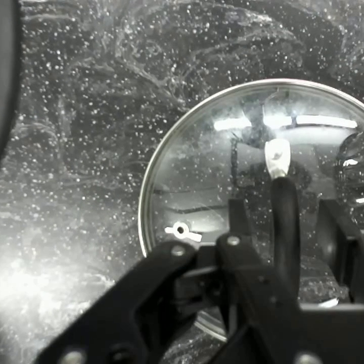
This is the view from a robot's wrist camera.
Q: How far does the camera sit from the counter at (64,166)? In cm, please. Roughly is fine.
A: 25 cm.
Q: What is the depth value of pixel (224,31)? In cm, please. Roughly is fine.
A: 22 cm.
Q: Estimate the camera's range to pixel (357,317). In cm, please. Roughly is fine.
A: 9 cm.
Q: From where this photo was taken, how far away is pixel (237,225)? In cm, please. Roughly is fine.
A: 14 cm.
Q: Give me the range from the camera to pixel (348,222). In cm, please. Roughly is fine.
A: 14 cm.
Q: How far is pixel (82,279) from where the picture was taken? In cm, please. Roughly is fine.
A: 26 cm.
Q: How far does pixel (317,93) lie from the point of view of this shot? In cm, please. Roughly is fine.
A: 21 cm.
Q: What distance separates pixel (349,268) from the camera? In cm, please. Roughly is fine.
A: 13 cm.
